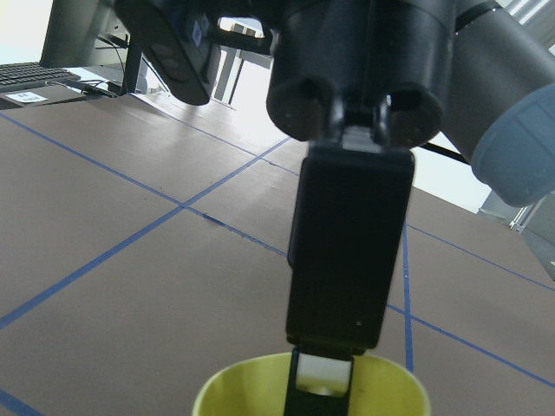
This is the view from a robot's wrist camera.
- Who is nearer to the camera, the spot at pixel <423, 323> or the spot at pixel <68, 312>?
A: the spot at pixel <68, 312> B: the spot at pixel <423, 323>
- A
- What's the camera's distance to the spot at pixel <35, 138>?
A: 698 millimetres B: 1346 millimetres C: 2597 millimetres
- A
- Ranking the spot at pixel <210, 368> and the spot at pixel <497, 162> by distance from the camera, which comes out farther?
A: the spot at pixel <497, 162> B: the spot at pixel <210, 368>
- B
